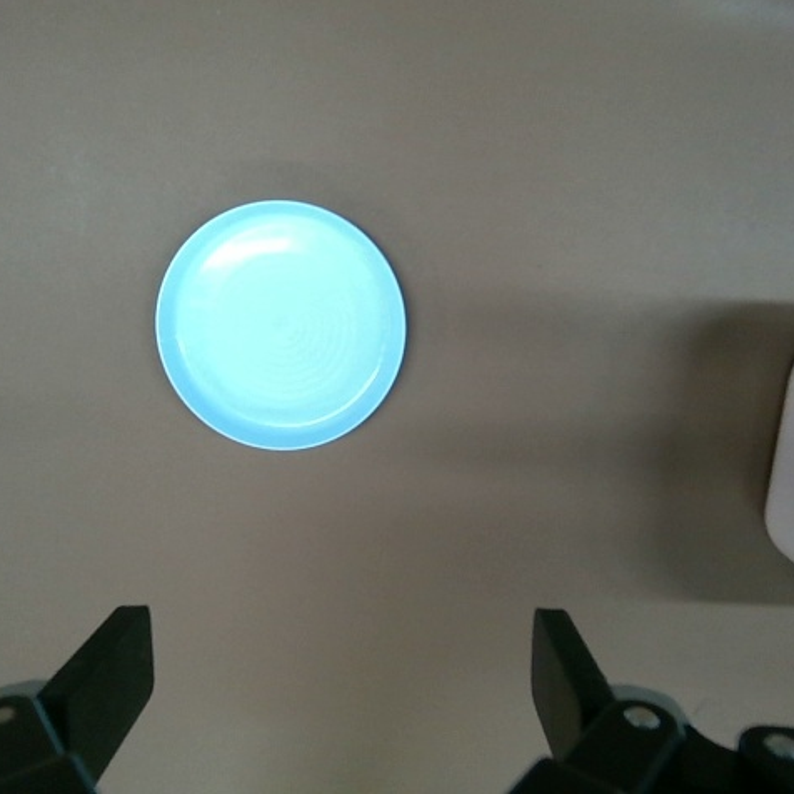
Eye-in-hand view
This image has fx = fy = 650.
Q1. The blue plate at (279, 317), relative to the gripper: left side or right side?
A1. left

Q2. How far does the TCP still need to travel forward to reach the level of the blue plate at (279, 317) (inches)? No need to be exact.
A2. 13

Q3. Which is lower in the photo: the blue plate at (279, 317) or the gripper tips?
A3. the gripper tips

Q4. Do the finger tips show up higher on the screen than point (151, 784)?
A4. yes

